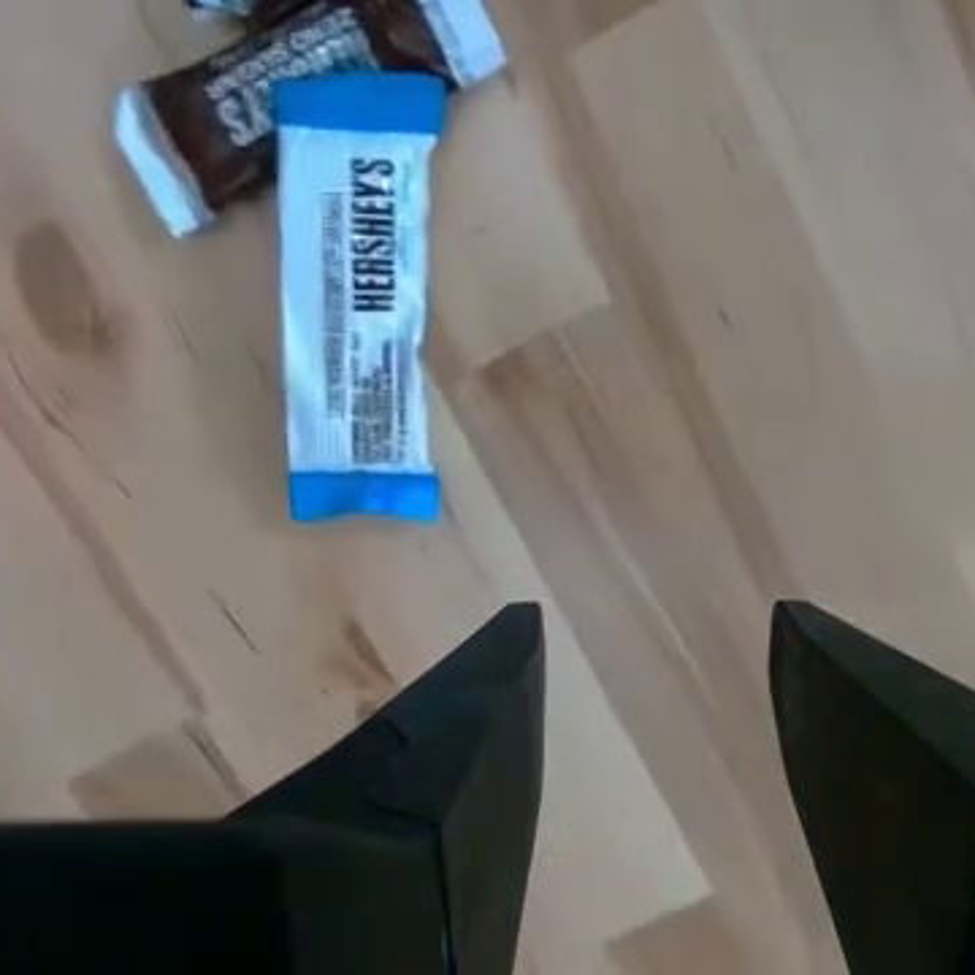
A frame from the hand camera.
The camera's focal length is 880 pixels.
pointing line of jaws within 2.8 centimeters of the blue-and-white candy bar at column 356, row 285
No.
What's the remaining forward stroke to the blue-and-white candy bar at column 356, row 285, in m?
0.088 meters.
